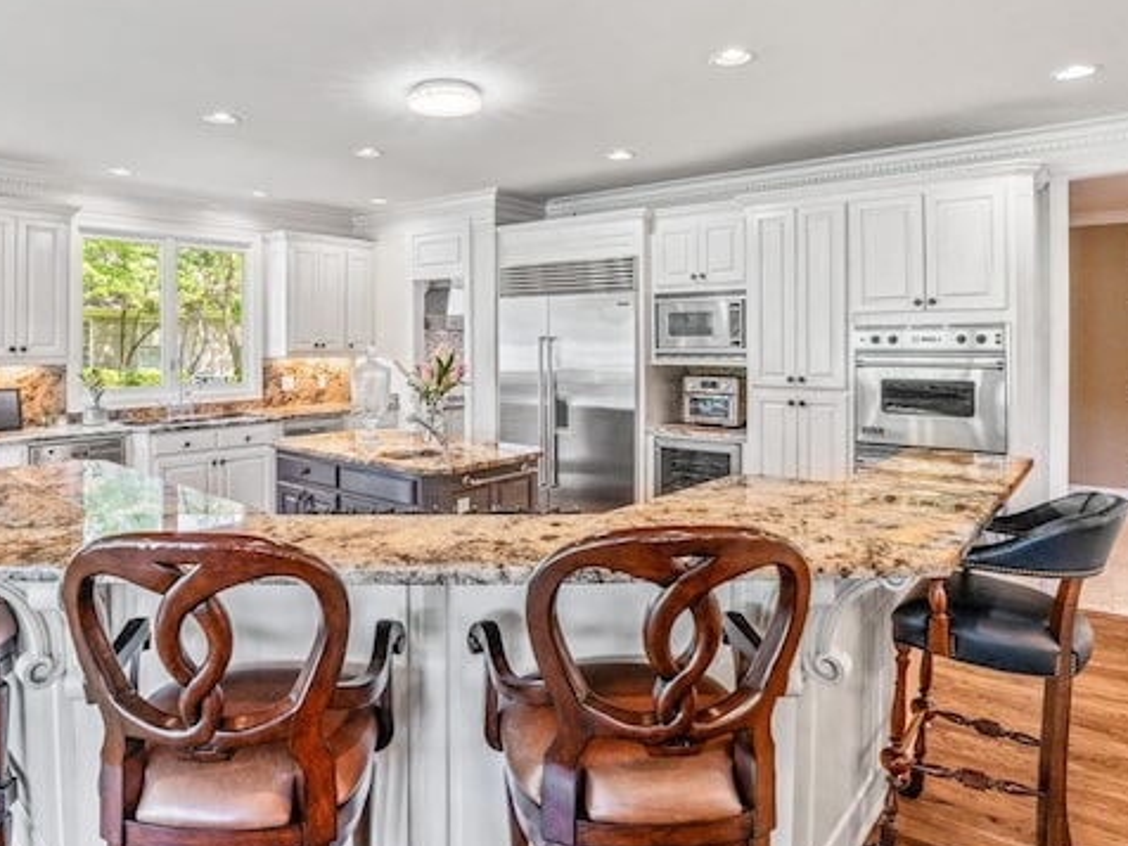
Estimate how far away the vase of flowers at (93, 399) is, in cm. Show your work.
Opposite edges: (91, 366), (98, 424)
Real size ≈ 39.7 cm
Apparent size = √((98 − 91)² + (424 − 366)²) = 58 px
Focal length ≈ 780 px
Depth = focal length × real size / apparent size = 780 × 39.7 / 58 = 533.9 cm
